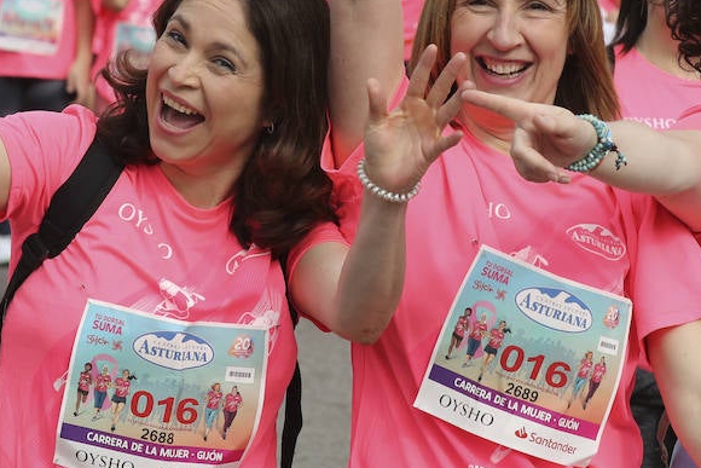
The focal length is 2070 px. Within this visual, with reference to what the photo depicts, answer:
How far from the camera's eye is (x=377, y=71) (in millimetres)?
3408

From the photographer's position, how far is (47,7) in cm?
1025

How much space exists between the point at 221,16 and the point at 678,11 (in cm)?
82

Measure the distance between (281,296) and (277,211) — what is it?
0.14 metres

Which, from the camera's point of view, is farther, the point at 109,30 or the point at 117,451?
the point at 109,30

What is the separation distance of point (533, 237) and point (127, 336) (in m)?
0.65

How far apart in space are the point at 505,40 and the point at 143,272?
0.68 meters

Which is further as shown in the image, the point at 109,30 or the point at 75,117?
the point at 109,30

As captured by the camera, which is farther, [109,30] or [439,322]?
[109,30]

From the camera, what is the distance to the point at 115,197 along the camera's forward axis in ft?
11.0

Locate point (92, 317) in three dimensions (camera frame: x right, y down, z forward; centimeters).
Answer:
(-40, 13, 323)

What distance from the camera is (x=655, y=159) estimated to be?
10.0ft

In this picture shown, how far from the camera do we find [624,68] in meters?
5.55

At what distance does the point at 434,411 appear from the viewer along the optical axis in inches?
124

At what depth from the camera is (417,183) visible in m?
3.00

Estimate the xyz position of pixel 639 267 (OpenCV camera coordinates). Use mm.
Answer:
(452, 53, 3220)

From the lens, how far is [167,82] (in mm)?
3336

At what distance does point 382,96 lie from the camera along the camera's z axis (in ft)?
9.99

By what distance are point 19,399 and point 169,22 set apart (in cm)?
67

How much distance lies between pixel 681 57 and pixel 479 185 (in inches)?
25.5

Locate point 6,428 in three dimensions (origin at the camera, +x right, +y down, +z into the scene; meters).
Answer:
(-0.54, 0.30, 3.29)
